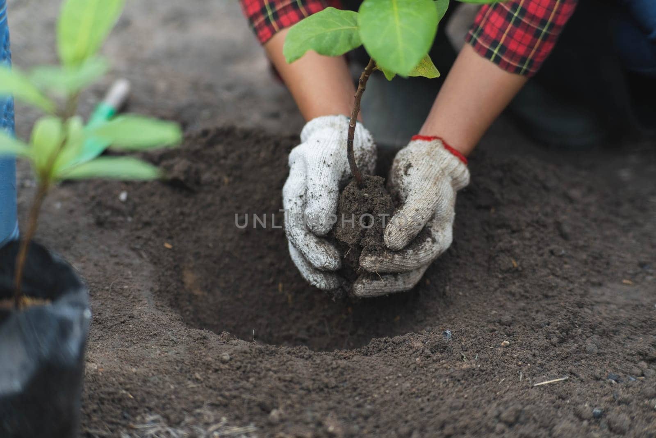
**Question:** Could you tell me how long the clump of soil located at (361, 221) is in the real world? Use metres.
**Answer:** 0.10 m

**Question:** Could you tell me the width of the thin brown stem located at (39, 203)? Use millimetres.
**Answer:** 6 mm

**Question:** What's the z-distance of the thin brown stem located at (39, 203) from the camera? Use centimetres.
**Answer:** 48 cm

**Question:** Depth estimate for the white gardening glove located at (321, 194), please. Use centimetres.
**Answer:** 69 cm

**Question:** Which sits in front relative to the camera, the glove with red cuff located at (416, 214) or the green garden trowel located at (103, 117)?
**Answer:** The glove with red cuff

